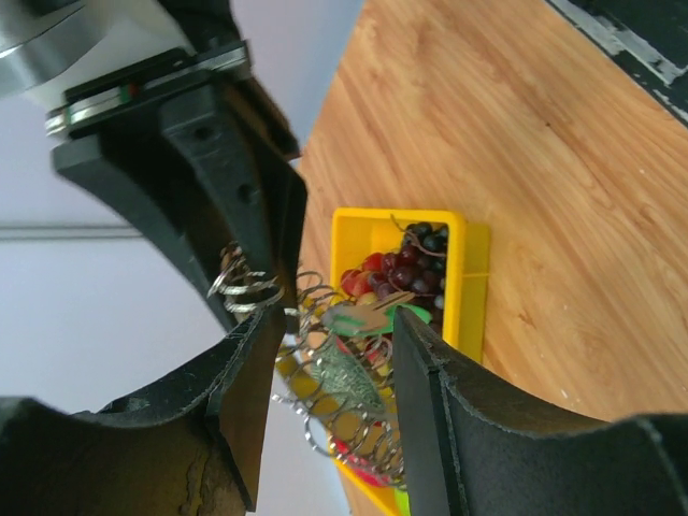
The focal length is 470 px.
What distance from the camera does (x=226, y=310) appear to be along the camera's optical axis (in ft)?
0.692

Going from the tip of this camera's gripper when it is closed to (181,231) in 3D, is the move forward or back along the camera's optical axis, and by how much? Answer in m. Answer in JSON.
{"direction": "forward", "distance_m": 0.044}

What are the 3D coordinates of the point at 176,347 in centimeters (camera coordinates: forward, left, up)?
(85.3, 30.9, -16.6)

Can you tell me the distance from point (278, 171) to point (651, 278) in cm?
30.2

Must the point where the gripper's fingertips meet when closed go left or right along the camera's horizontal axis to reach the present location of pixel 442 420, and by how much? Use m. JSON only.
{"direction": "right", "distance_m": 0.020}

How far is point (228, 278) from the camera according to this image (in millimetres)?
206

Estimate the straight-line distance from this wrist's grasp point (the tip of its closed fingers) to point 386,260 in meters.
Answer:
0.356

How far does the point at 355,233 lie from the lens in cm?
65.6

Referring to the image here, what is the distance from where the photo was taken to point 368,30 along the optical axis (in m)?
0.671

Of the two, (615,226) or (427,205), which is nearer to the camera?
(615,226)

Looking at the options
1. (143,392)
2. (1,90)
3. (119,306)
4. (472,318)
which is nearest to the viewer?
(143,392)

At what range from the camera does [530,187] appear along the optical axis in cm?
44.4

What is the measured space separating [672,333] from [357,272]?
0.347 meters

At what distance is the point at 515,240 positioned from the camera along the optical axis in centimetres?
46.1

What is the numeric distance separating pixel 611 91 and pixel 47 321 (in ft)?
2.875

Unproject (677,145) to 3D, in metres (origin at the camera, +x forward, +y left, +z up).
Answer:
(0.335, -0.240, 0.081)

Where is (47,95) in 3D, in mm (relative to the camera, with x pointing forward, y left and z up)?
(162, 104, 57)

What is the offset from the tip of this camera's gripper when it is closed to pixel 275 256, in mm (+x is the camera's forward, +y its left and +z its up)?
(55, 27, 20)

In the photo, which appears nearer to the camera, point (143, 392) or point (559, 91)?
point (143, 392)

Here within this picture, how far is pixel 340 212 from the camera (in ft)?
2.075

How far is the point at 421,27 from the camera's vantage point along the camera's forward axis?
0.569 meters

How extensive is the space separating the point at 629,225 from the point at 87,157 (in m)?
0.376

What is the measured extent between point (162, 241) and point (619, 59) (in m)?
0.372

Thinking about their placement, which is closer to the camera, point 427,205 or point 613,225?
point 613,225

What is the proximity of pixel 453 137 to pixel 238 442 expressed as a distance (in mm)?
496

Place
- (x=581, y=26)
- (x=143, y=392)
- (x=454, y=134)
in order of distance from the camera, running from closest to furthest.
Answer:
(x=143, y=392)
(x=581, y=26)
(x=454, y=134)

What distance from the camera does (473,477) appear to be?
0.063 m
